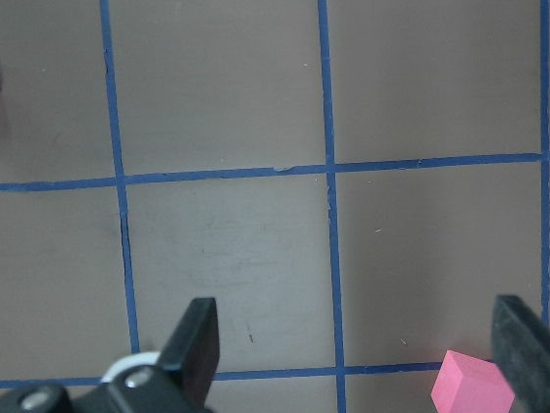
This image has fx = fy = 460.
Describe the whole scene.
The view looks down on a grey surface divided into large squares by blue lines. Dark gripper fingers reach in from the bottom left and the right edge, and a pink block sits beside the right one. There is also a curved white object partly hidden behind the left finger, and most of the surface is empty.
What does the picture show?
A gripper's dark fingers are over a grey surface marked with a grid of blue lines, with a pink block near the bottom right.
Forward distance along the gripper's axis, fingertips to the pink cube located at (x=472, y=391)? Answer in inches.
About 10.4 inches.
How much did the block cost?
The photo doesn't show what the block cost, so I can't tell.
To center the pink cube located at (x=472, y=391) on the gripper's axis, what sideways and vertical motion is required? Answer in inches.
Translate 5.3 inches right and 8.6 inches down.
